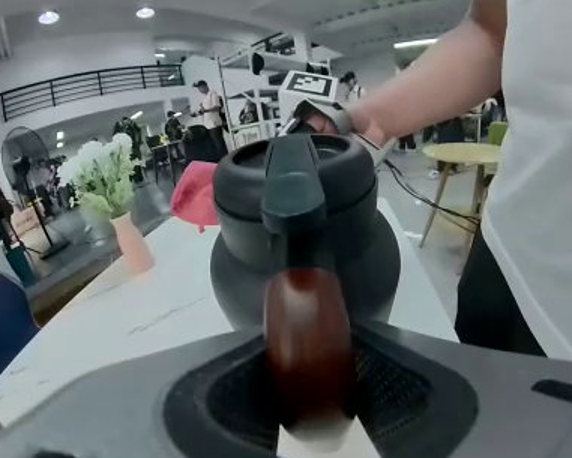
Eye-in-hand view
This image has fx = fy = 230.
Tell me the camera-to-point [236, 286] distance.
12.2cm
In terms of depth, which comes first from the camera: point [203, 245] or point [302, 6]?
point [203, 245]
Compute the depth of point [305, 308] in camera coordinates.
7.3cm
